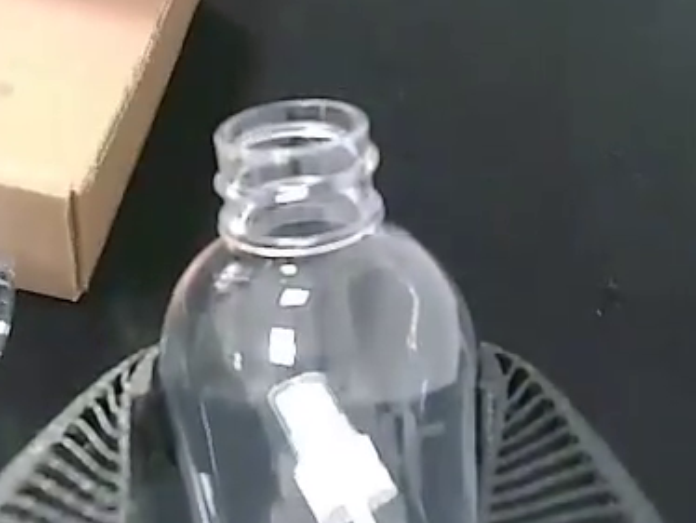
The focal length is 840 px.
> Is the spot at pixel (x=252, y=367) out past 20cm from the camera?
no
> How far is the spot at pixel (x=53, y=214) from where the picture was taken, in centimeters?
21.6cm
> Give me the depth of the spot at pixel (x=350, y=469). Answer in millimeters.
108mm
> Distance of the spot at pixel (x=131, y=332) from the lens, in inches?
9.6in
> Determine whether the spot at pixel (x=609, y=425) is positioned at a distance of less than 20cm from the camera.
no
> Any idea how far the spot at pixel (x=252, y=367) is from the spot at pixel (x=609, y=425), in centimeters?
17.6cm
